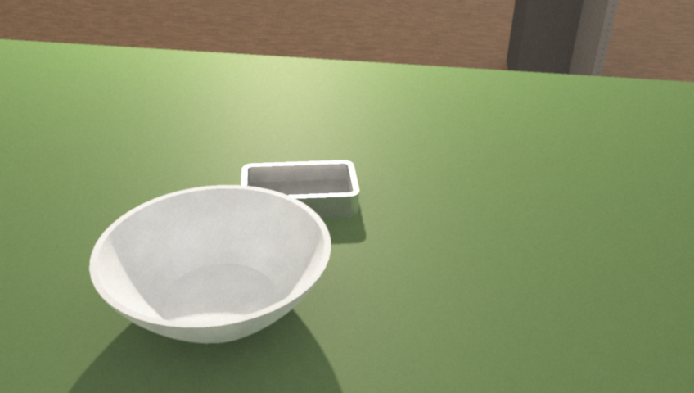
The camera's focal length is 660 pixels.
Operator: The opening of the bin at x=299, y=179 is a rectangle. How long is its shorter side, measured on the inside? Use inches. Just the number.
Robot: 1.4
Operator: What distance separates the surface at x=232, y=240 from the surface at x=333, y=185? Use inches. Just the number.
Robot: 3.4
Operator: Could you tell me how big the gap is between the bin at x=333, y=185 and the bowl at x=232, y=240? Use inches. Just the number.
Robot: 1.0
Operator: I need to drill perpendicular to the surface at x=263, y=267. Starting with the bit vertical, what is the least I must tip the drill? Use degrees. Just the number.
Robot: 45
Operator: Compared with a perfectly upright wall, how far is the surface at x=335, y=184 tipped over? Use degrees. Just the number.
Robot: 90
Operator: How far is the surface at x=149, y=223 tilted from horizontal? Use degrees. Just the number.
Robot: 60
